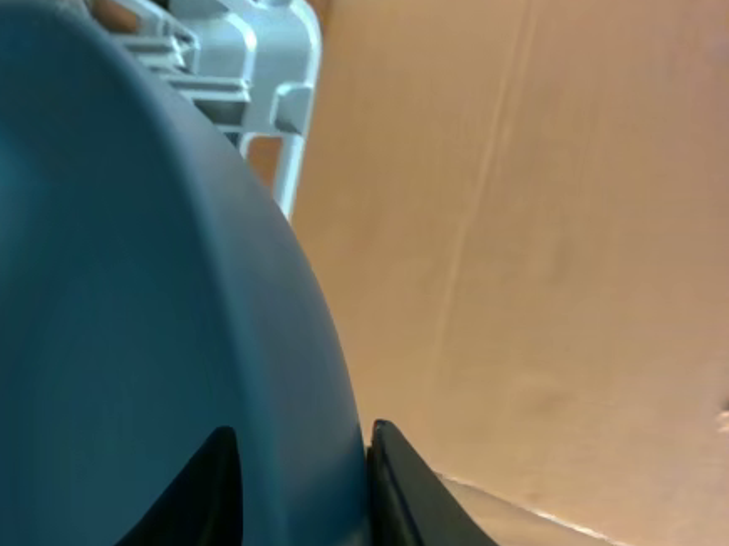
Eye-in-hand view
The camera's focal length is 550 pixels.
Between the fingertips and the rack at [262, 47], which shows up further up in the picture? the rack at [262, 47]
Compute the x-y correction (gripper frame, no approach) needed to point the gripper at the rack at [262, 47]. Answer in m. left by 0.020 metres, up by 0.057 metres
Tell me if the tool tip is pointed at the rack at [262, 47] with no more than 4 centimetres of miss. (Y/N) N
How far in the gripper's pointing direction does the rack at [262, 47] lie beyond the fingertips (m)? 0.284 metres
